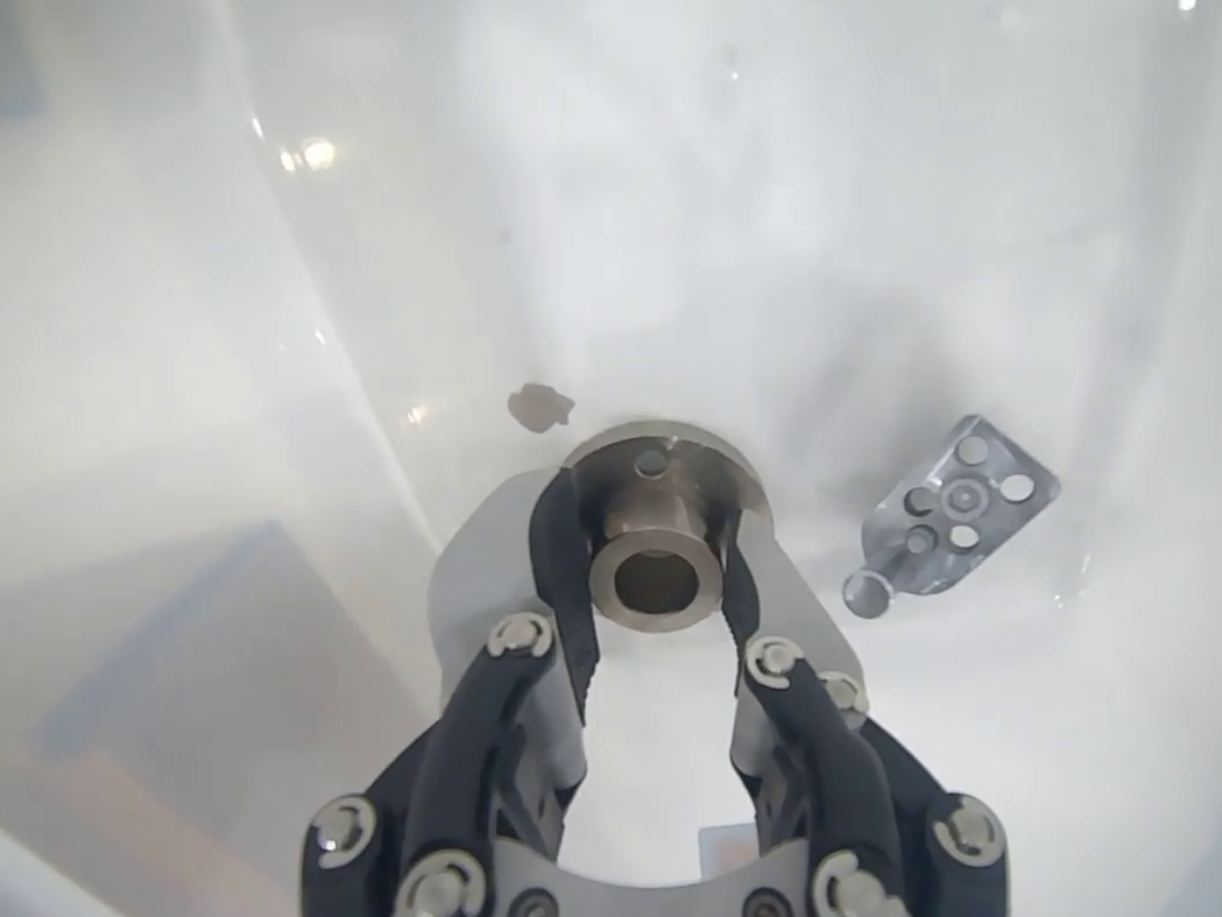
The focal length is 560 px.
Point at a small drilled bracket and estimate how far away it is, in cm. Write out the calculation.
Position in the image: (948, 487)
Edge pixels: (856, 612), (1020, 447)
Span in the image = √((1020 − 856)² + (612 − 447)²) = 233 px
Physical span ≈ 5.2 cm
Distance = focal length × physical span / span in the image = 560 × 5.2 / 233 = 12.5 cm
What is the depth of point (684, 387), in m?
0.114
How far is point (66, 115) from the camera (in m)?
0.083
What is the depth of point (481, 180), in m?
0.093
